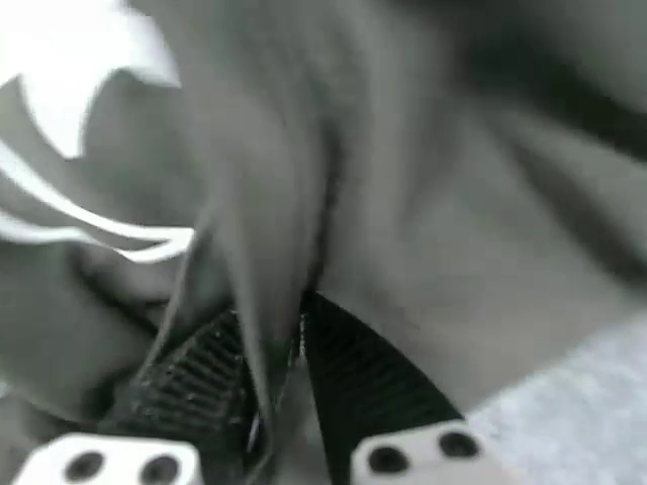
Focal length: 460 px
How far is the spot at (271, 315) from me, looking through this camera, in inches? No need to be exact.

Depth: 5 inches.

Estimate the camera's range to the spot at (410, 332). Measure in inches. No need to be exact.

The depth is 5 inches.

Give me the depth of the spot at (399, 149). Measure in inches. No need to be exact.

It's about 5 inches away.

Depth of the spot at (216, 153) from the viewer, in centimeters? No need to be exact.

About 10 centimeters.

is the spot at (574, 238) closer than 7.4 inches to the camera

yep

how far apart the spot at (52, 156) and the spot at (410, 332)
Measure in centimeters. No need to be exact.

11 centimeters or so.

